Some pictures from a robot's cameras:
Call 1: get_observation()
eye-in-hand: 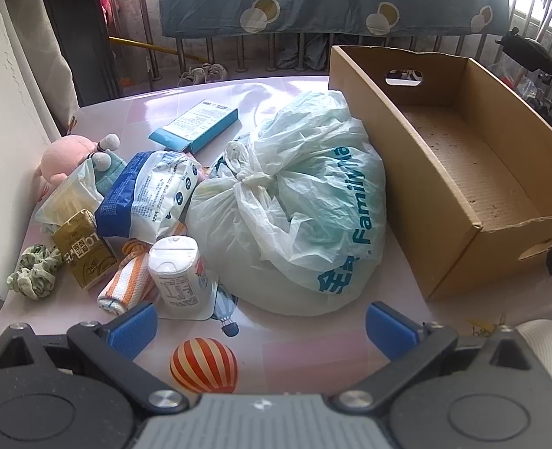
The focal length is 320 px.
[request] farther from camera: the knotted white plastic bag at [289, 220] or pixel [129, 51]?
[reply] pixel [129, 51]
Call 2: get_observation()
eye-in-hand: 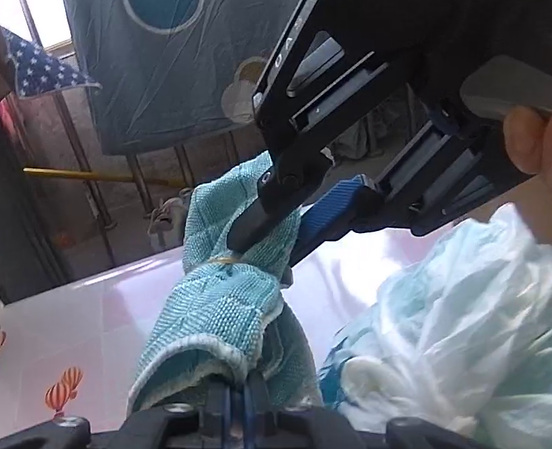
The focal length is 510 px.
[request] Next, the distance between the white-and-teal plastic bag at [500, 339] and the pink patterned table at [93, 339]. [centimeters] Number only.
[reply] 37.5
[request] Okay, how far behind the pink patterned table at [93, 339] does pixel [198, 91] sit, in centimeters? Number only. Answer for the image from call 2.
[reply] 93.3
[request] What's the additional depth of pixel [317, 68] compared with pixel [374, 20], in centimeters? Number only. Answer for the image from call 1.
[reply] 23.9
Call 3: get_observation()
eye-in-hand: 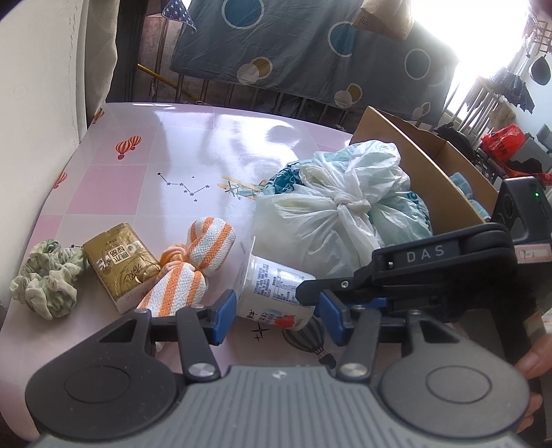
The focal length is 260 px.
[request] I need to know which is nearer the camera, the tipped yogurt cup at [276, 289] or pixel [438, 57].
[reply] tipped yogurt cup at [276, 289]
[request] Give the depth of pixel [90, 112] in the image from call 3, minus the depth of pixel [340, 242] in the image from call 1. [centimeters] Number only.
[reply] 7.4
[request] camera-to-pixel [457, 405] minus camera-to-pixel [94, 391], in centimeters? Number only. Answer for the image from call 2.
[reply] -18.4
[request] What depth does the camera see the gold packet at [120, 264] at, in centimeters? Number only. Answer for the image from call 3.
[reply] 18.7
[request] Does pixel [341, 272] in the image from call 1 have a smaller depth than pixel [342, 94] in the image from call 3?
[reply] Yes
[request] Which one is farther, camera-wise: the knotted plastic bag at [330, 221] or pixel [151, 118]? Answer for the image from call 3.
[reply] pixel [151, 118]
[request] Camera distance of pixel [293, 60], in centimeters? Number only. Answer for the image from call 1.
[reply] 149.1
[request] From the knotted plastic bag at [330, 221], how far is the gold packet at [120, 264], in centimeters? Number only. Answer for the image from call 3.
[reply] 18.6
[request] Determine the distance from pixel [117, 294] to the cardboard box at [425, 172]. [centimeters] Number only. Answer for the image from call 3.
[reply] 38.7
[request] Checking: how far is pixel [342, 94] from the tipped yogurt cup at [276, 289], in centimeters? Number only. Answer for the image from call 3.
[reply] 152.8
